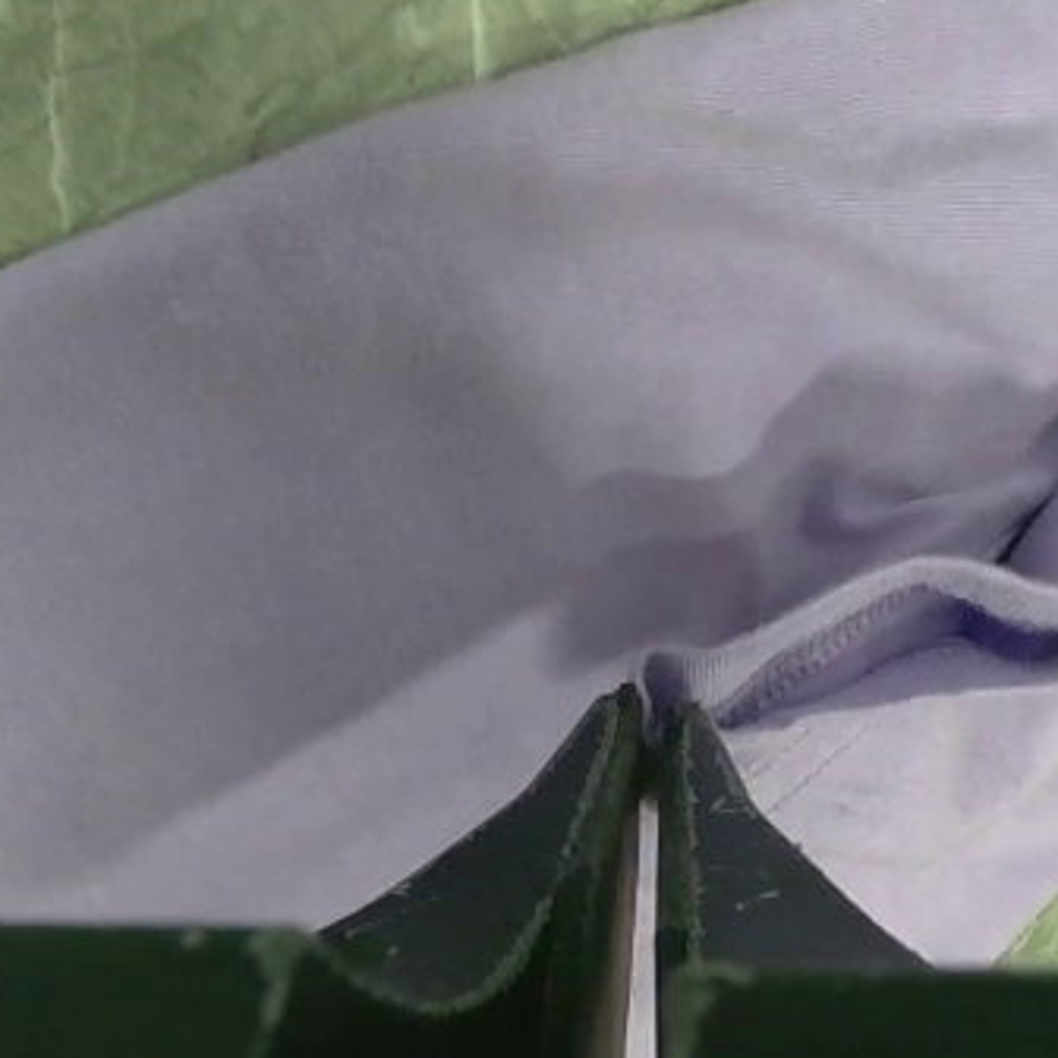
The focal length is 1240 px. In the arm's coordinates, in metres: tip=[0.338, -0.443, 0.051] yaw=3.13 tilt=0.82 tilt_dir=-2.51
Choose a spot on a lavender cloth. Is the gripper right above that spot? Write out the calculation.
Lavender cloth: pixel (174, 574)
Where the gripper would land: (519, 639)
Error right in the image ≈ -0.043 m
Error up in the image ≈ 0.022 m
Image right, in the arm's axes = (cos(yaw), sin(yaw)) = (cos(3.13), sin(3.13)) = (-1.000, 0.012)
Image up, in the arm's axes = (-sin(yaw), cos(yaw)) = (-0.012, -1.000)
Move = error right * image right + error up * image up = -0.043 * (-1.000, 0.012) + 0.022 * (-0.012, -1.000) = (0.043, -0.023) m
New position = tip + move = (0.338, -0.443) + (0.043, -0.023) = (0.381, -0.466) m
Length of the move = sqrt(0.043^2 + (-0.023)^2) = 0.049 m
Lined up (within 0.02 m)? 0.049 >= 0.02, so no
